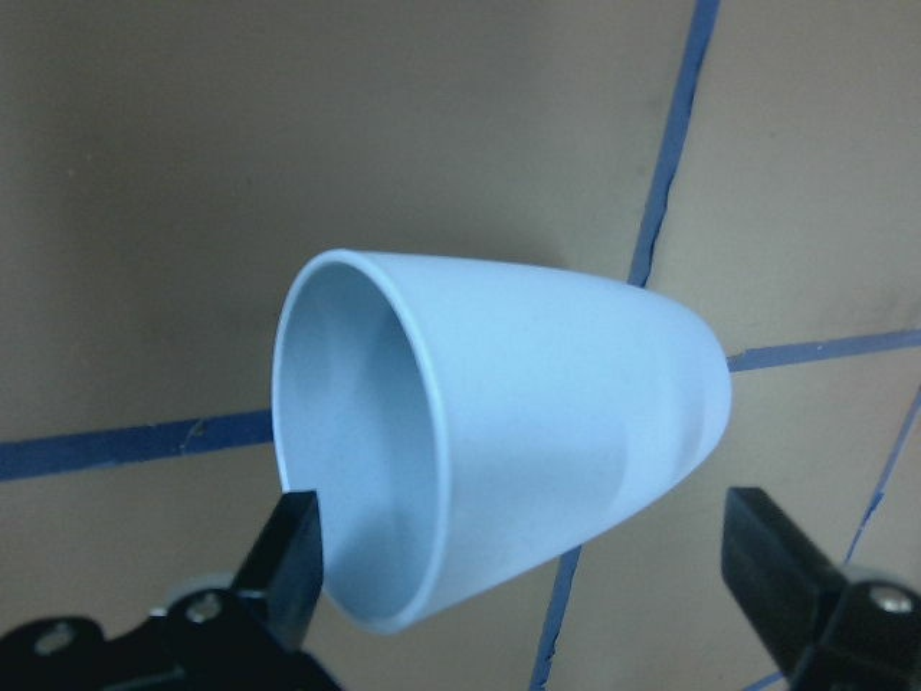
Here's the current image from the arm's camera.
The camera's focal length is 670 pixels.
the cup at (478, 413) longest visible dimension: 0.110 m.
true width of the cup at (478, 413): 0.071 m.
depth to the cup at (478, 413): 0.117 m.
